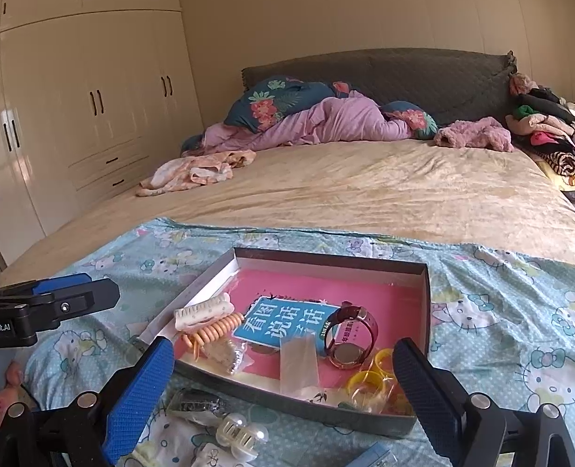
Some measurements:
Quick one: depth of the point at [250, 446]? Roughly is fine. Use a full sentence. Answer: The point at [250, 446] appears at a camera distance of 18 cm.
camera to the point at [280, 210] distance pls
Roughly is fine. Use a full sentence. Answer: The distance between the lens and the point at [280, 210] is 69 cm.
What's the z-distance of the point at [476, 290] from the camera? Roughly is fine. Use a full sentence. Answer: From the viewpoint of this photo, the point at [476, 290] is 33 cm away.
Say the depth of the point at [506, 323]. Roughly is fine. Use a full sentence. Answer: From the viewpoint of this photo, the point at [506, 323] is 26 cm away.
How far away from the viewer does the point at [475, 307] sit? Roughly is fine. Use a full sentence. Answer: In camera coordinates, the point at [475, 307] has a depth of 30 cm.
For this image, is the point at [91, 293] less than 30 cm away from the camera? (yes/no) Answer: yes
Roughly how far is the point at [250, 446] from the point at [506, 323] in the actual scene? Roughly is fine. Use a full sentence. Answer: The distance of the point at [250, 446] from the point at [506, 323] is about 31 cm.
